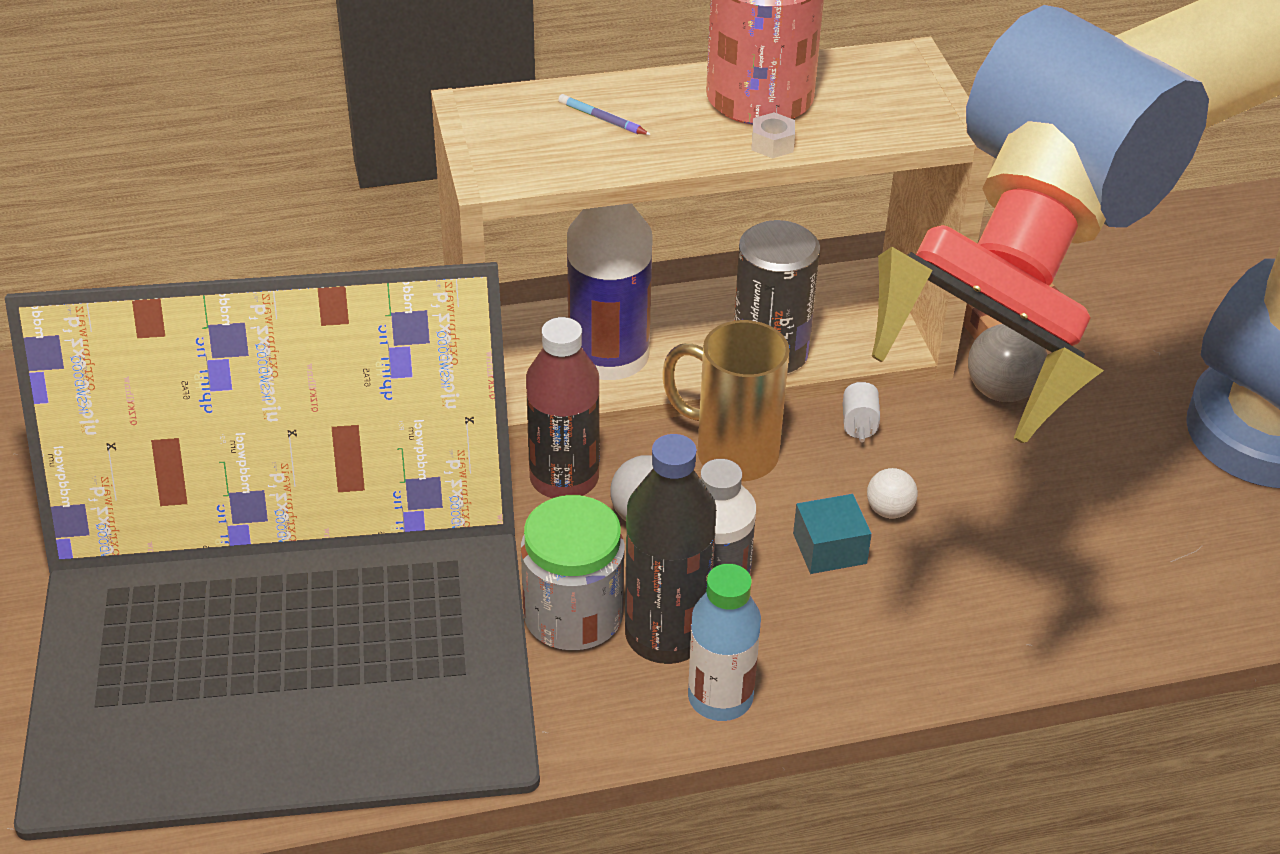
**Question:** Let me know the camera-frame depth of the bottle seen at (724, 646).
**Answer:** About 1.25 m from the camera.

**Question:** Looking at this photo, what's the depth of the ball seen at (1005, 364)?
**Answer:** I'd say 1.51 m.

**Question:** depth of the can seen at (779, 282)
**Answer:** It's about 1.47 m away.

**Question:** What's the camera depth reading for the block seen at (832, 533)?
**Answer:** Around 1.40 m.

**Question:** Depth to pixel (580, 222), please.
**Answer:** Its depth is about 1.46 m.

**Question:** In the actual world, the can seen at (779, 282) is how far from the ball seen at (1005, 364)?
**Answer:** It's about 0.20 m.

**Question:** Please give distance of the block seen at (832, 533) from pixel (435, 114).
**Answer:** About 0.45 m.

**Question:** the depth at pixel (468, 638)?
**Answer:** Its depth is about 1.34 m.

